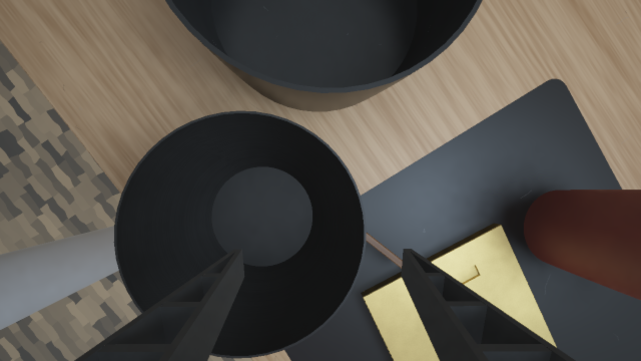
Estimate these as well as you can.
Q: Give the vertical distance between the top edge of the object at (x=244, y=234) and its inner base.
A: 3.2 inches.
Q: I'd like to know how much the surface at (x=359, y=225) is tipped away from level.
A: 79°.
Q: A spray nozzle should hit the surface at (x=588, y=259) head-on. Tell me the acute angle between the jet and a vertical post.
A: 87°.
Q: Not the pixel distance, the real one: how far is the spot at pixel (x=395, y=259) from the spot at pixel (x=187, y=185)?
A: 7.5 inches.
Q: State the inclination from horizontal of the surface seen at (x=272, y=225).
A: 0°.
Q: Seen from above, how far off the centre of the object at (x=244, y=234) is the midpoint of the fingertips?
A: 1.8 inches.
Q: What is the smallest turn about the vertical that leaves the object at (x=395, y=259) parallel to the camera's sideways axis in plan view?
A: 38°.
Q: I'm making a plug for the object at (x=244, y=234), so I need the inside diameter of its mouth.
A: 6.2 inches.
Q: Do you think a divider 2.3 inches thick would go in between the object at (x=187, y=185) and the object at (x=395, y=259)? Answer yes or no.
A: No.
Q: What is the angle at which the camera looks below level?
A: 86°.
